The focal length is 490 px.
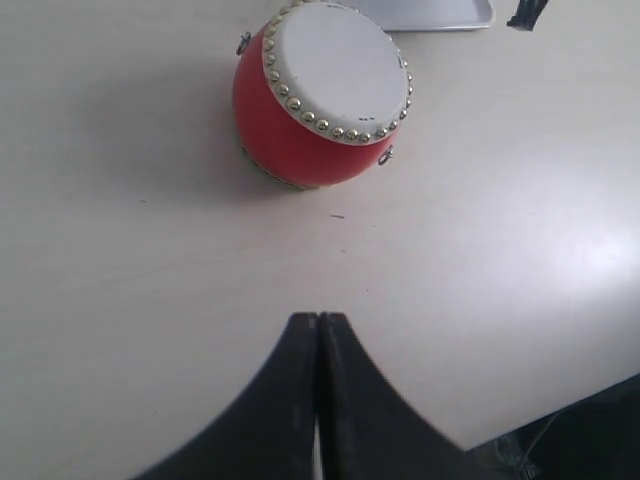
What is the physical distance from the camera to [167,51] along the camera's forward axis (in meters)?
0.43

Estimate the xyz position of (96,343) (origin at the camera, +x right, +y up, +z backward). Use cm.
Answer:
(-14.9, -8.5, -33.4)

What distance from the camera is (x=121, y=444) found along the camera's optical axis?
1.052 ft

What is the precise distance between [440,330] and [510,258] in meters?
0.12

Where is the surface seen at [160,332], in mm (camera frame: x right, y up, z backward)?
(-112, -82, -351)

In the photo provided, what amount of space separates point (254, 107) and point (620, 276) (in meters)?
0.46

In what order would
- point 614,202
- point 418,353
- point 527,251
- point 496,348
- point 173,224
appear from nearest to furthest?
point 173,224 → point 418,353 → point 496,348 → point 527,251 → point 614,202

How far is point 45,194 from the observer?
35.1 centimetres

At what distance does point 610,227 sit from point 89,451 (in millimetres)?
570

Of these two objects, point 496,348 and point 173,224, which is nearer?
point 173,224

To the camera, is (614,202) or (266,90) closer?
(266,90)

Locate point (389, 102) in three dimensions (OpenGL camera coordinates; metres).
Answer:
(0.053, 0.085, -0.364)

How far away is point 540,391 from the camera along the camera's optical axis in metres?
0.46

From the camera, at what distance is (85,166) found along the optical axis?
0.37 meters

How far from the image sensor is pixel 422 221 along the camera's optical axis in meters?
0.48

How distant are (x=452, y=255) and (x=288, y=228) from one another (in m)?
0.17

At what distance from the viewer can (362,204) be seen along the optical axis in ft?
1.50

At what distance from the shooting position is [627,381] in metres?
0.51

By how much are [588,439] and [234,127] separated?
1.581 feet

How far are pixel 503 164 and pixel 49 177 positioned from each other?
1.448ft

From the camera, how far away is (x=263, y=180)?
1.386 ft

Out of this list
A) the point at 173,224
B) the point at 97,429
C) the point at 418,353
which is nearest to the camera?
the point at 97,429

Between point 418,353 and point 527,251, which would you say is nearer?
point 418,353
